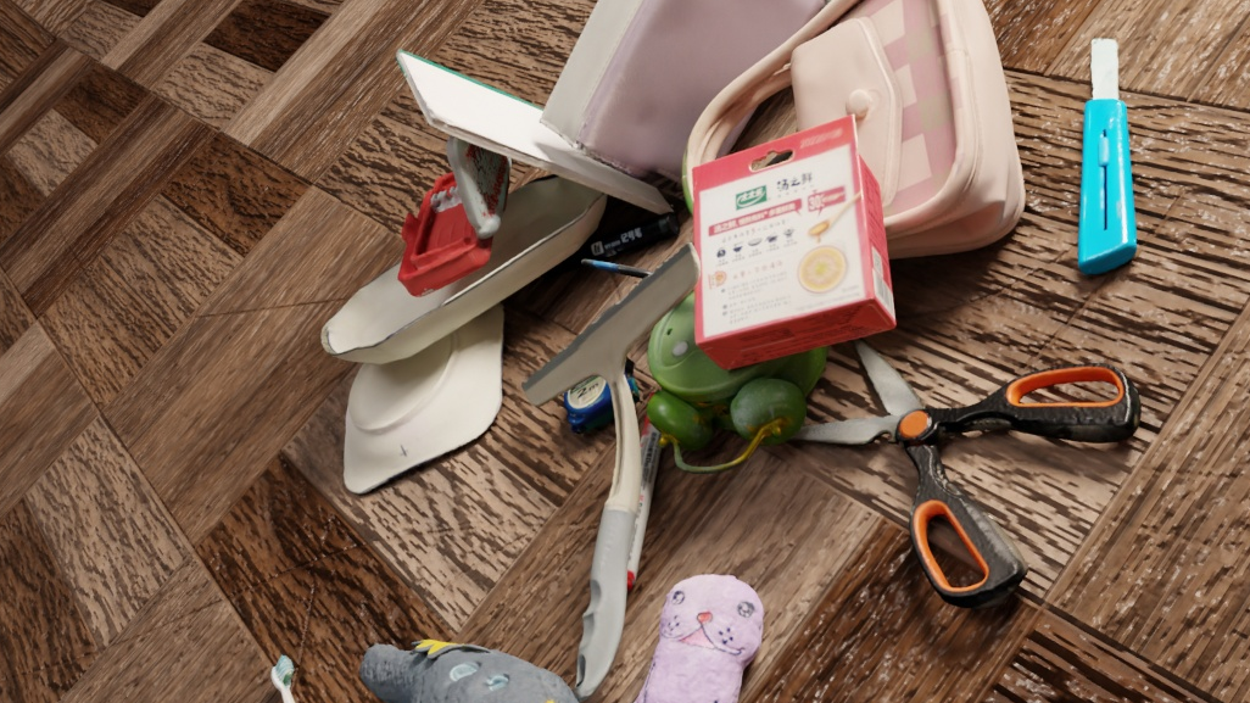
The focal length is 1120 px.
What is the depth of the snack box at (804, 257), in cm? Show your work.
Edge pixels: (792, 133), (792, 354)
Real span across the view ≈ 13.3 cm
Span in pixels = 354 − 133 = 221 px
Depth = focal length × real span ÷ span in pixels = 1120 × 13.3 ÷ 221 = 67.4 cm
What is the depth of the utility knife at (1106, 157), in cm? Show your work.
Edge pixels: (1108, 38), (1106, 272)
Real span across the view ≈ 15.0 cm
Span in pixels = √((1108 − 1106)² + (272 − 38)²) = 234 px
Depth = focal length × real span ÷ span in pixels = 1120 × 15.0 ÷ 234 = 71.8 cm
